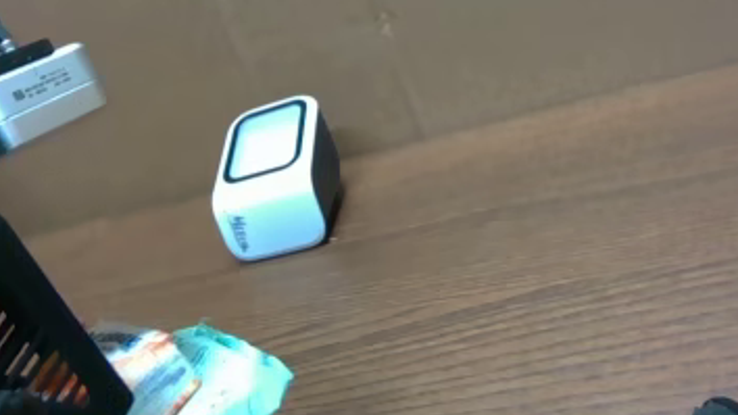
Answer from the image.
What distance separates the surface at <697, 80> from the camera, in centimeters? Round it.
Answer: 55 centimeters
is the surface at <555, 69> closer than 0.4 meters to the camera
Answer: no
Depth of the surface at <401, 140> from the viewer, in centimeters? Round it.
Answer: 66 centimeters
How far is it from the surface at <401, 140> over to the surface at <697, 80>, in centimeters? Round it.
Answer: 26 centimeters
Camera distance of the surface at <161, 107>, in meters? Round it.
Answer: 0.70 meters
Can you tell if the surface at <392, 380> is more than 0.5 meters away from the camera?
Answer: no
